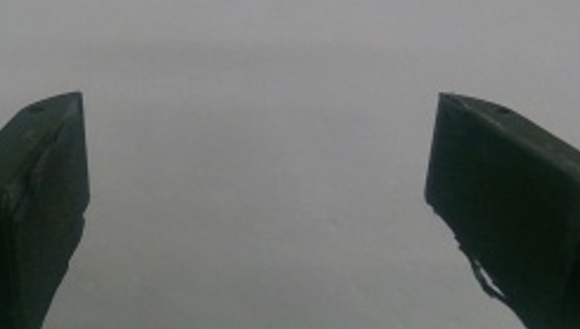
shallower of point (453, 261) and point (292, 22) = Point (453, 261)
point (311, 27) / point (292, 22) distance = 0.3 inches
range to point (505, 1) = 8.3 inches
